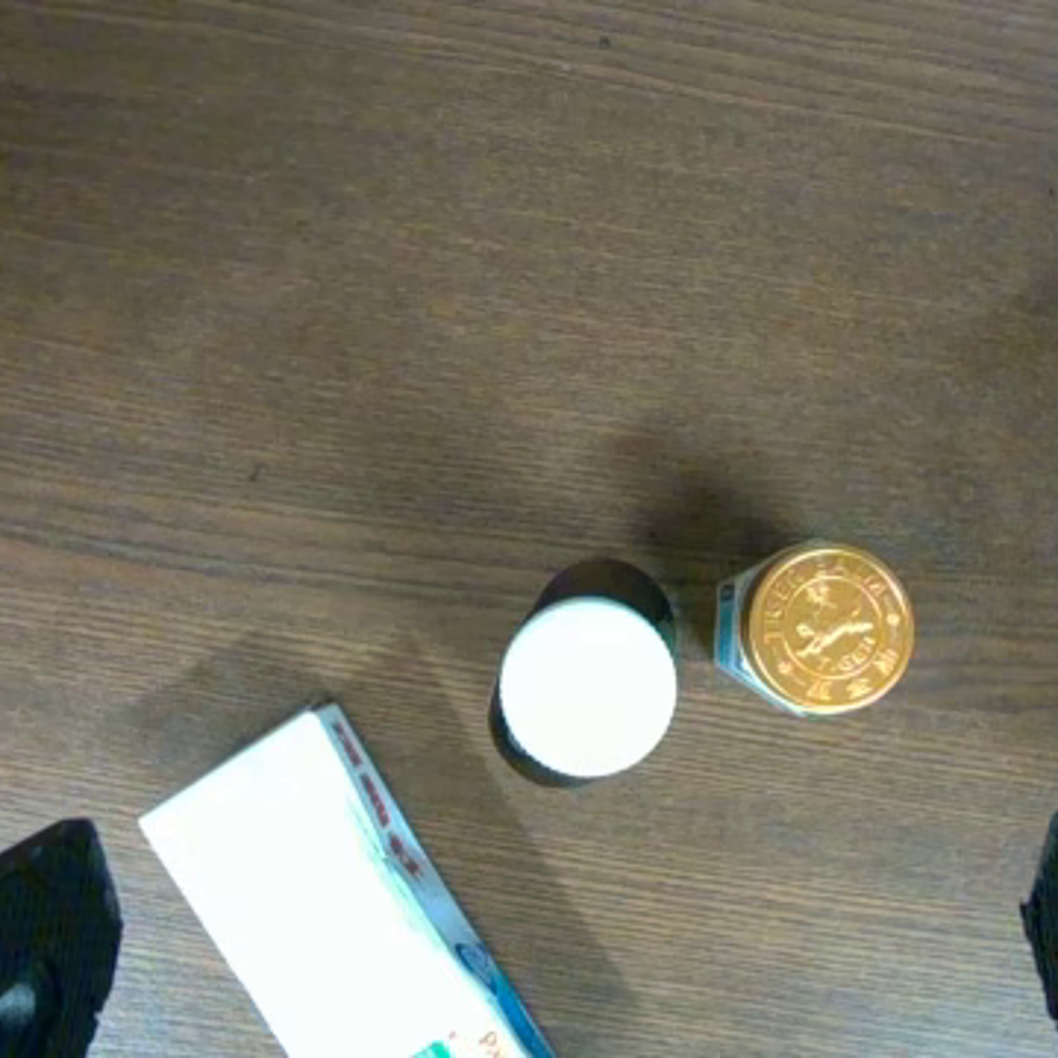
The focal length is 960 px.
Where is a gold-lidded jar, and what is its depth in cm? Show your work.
Position in the image: (818, 627)
Opposite edges: (815, 542), (815, 715)
Apparent size = 715 − 542 = 173 px
Physical size ≈ 4.0 cm
Distance from the camera = focal length × physical size ÷ apparent size = 960 × 4.0 ÷ 173 = 22.2 cm
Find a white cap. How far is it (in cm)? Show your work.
Position in the image: (589, 665)
Opposite edges: (589, 598), (589, 777)
Apparent size = 777 − 598 = 179 px
Physical size ≈ 3.2 cm
Distance from the camera = focal length × physical size ÷ apparent size = 960 × 3.2 ÷ 179 = 17.2 cm
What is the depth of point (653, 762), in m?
0.267
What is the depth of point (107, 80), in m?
0.290
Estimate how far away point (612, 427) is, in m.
0.278
